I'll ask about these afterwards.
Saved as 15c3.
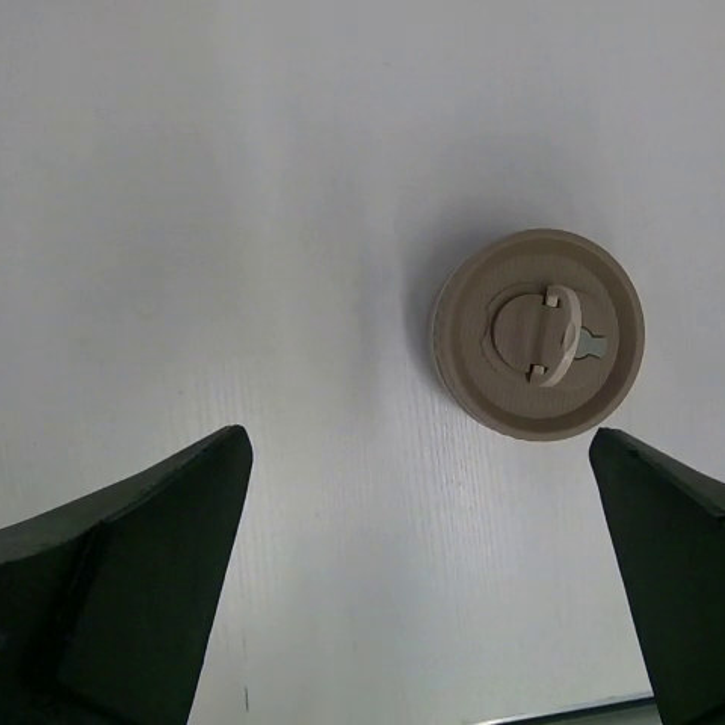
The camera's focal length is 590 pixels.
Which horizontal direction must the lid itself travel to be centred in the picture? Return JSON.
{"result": "left"}
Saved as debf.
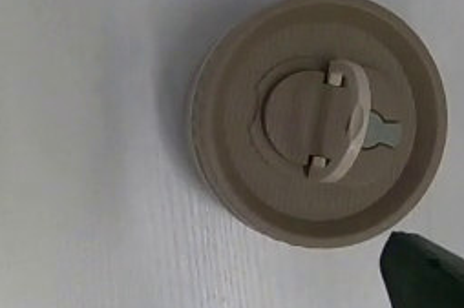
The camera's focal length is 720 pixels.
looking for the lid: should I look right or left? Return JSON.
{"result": "right"}
